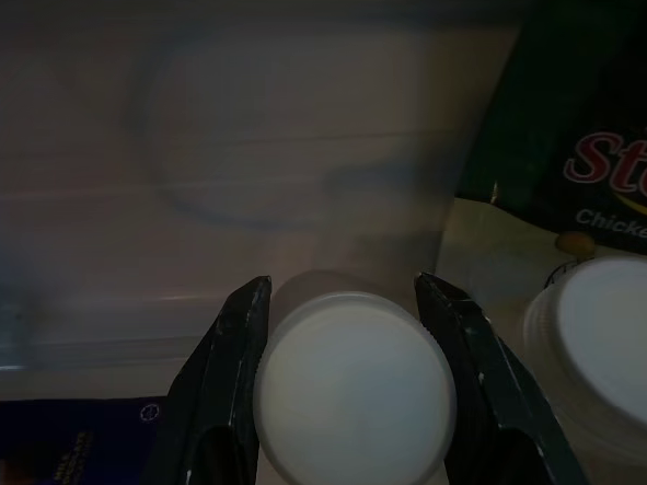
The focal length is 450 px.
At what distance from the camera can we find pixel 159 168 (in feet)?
0.506

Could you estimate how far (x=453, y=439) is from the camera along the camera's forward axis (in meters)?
0.075

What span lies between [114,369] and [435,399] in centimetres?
18.5

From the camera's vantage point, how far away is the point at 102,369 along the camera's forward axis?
211mm

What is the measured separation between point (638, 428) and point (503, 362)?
0.083 feet

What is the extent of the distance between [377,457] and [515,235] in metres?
0.105

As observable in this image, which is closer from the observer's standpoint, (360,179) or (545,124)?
(545,124)

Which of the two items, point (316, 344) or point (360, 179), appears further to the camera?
point (360, 179)

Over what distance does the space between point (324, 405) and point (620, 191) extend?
0.109m

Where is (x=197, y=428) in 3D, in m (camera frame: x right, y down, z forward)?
(-0.019, 0.028, 0.065)

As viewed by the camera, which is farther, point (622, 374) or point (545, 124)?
point (545, 124)

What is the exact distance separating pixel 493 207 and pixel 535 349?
0.069 m

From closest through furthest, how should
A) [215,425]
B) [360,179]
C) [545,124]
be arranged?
[215,425], [545,124], [360,179]

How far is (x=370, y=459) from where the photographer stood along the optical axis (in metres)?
0.070

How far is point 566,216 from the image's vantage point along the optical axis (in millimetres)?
137

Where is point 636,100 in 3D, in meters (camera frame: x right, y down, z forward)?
(0.076, -0.035, 0.109)

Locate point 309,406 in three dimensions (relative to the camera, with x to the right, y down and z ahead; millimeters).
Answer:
(-2, 26, 71)

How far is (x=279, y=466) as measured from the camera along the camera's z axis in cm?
7.0

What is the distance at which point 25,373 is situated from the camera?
21.0 centimetres

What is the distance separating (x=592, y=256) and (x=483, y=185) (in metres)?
0.043

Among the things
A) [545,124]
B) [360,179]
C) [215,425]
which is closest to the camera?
[215,425]

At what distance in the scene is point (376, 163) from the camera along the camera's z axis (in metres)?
0.161

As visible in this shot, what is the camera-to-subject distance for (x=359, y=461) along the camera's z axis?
0.069 m
